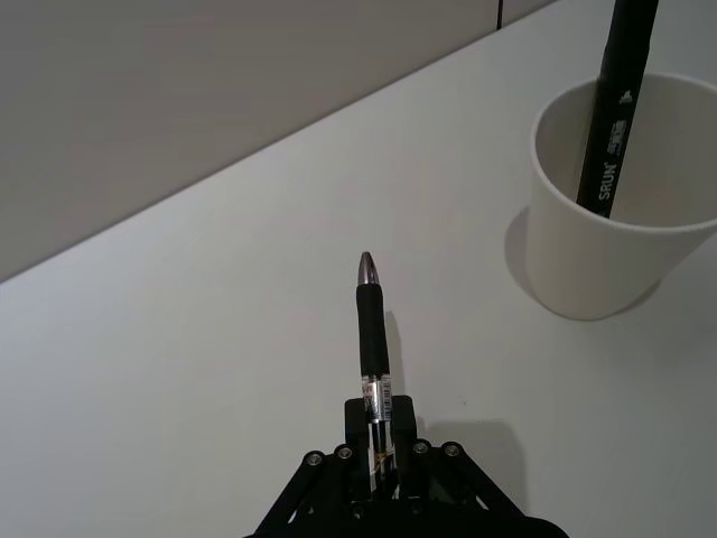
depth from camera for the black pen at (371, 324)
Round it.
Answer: Roughly 18 centimetres from the viewpoint.
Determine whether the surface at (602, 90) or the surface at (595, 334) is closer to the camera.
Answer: The surface at (602, 90), I think.
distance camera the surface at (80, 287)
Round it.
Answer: I'd say 31 centimetres.
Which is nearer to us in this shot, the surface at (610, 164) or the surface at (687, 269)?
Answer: The surface at (610, 164) is closest.
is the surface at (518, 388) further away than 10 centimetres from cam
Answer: yes
